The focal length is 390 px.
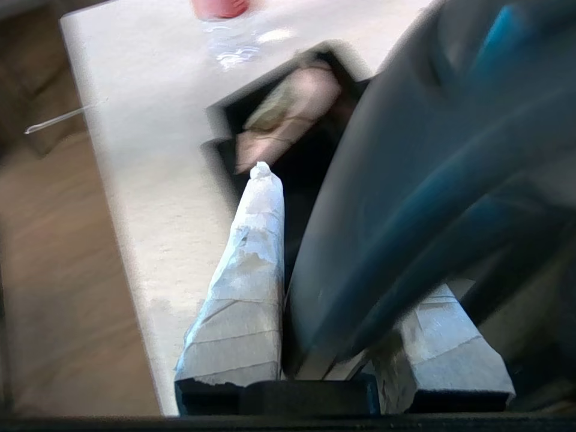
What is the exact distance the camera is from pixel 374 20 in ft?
1.675

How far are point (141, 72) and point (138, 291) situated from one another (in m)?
0.300

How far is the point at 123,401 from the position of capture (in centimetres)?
98.7

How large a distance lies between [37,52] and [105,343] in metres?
1.436

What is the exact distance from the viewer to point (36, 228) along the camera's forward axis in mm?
1284

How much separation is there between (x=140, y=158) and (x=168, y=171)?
0.130 feet

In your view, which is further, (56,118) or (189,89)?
(56,118)

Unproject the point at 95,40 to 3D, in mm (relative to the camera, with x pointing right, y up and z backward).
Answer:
(-270, 246, -537)

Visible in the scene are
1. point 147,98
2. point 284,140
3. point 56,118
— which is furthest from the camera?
point 56,118

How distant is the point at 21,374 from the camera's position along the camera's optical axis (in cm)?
105.4

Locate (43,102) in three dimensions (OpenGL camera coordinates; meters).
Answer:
(-0.986, 0.459, -1.540)

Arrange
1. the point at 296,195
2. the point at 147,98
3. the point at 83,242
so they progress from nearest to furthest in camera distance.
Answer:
the point at 296,195
the point at 147,98
the point at 83,242

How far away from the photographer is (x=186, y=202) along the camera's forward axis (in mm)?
371

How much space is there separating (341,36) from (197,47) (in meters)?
0.188

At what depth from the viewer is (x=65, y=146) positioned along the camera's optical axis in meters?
1.464

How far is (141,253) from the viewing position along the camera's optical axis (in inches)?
13.57

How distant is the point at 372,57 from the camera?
470 mm

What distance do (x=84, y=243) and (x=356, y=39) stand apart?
1.096 meters

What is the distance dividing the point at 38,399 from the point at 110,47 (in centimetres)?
96.6

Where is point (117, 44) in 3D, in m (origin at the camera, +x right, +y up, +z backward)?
(-0.233, 0.236, -0.526)

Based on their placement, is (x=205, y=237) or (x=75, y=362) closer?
(x=205, y=237)

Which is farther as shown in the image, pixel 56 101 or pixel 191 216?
pixel 56 101

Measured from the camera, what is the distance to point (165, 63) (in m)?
0.494
